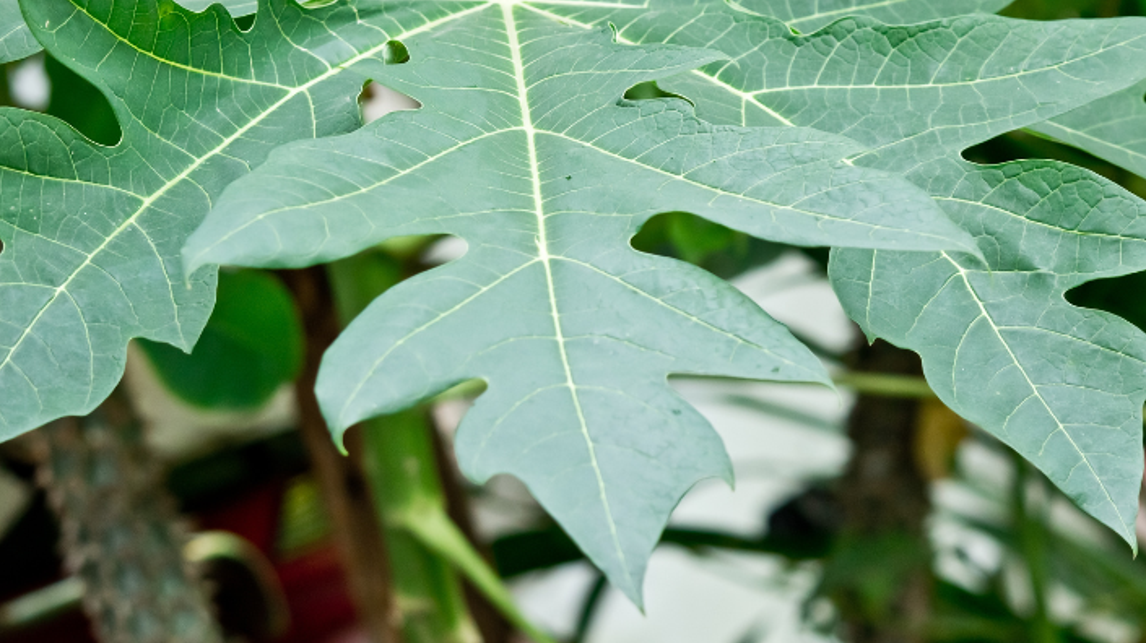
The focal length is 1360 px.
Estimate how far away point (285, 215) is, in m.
0.407
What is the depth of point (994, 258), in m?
0.474
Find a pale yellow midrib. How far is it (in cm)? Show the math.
Location: (543, 255)
Opposite edges: (504, 2), (626, 572)
Size in the image = √((626 - 504)² + (572 - 2)²) = 583 px
Physical size ≈ 18.0 cm
Distance = focal length · physical size / size in the image = 1360 · 18.0 / 583 = 42.0 cm
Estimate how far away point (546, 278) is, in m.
0.413
